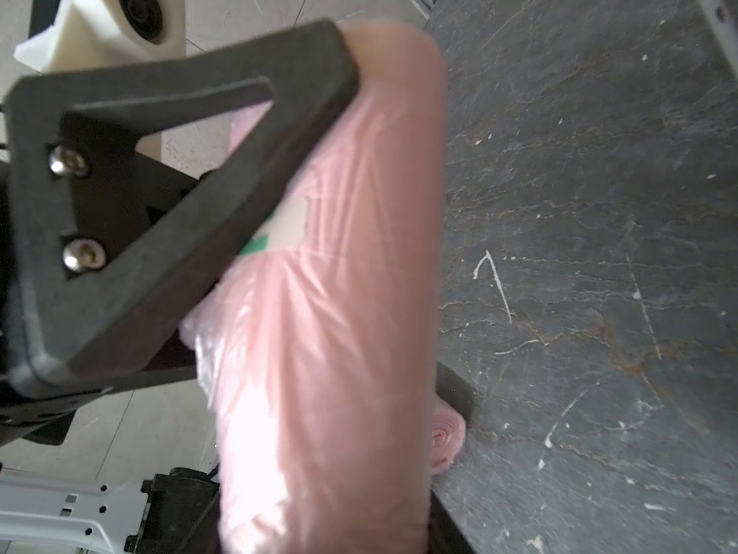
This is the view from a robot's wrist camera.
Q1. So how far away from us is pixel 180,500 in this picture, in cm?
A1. It's 36.4 centimeters away.

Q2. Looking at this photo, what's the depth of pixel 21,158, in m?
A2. It's about 0.072 meters away.

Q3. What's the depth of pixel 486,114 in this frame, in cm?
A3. Looks like 40.2 centimeters.

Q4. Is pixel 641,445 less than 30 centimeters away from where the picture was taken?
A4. yes

